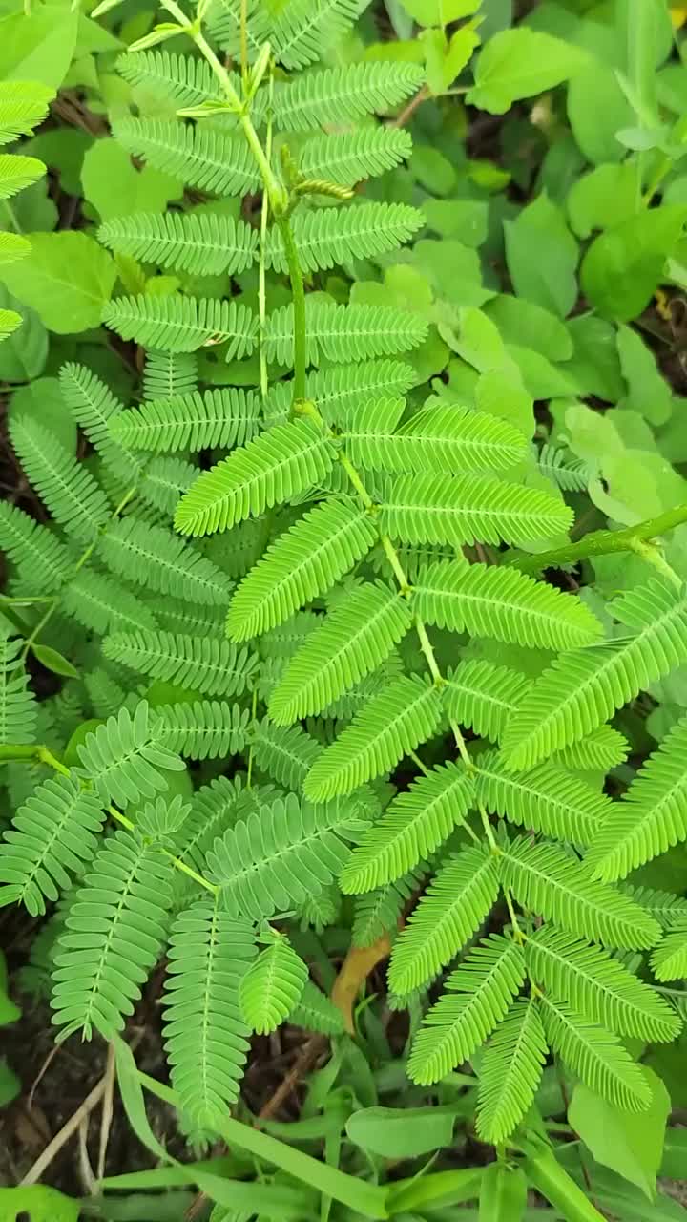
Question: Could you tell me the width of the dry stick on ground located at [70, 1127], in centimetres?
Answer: About 0.4 centimetres

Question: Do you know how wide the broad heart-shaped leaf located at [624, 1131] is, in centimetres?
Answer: About 2.8 centimetres

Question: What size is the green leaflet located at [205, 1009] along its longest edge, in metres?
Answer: About 0.046 metres

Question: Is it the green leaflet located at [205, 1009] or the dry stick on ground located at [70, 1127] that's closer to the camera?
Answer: The green leaflet

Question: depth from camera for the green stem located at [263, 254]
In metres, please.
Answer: About 0.323 metres

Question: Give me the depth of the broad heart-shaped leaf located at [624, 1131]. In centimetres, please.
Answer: About 30.6 centimetres

